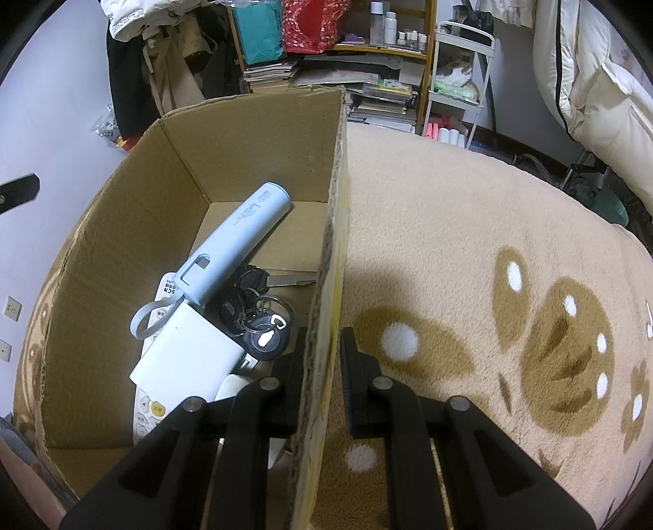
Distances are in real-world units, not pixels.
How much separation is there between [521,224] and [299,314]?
0.804ft

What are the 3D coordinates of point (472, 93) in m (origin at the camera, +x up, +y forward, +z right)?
(0.612, 0.600, 0.503)

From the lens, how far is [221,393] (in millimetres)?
127

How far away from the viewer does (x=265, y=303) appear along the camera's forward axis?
6.97 inches

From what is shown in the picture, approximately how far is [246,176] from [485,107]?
3.941ft

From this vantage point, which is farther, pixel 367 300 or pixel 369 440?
pixel 367 300

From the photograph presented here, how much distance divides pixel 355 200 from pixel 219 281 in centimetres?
14.0

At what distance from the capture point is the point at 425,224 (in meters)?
0.211

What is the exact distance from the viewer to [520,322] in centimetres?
16.0

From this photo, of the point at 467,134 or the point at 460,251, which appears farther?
the point at 467,134

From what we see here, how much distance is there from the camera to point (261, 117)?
0.142m

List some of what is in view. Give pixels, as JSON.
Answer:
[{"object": "thin upright cardboard wall", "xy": [333, 245]}]

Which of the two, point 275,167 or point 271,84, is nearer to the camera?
point 275,167

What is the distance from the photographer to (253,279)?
0.180 metres

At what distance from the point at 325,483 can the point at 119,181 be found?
241 mm

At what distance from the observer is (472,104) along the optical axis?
60.6 centimetres

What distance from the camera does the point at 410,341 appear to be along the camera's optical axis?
0.538ft

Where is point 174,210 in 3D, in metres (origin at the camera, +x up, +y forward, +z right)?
(0.050, 0.178, -0.127)
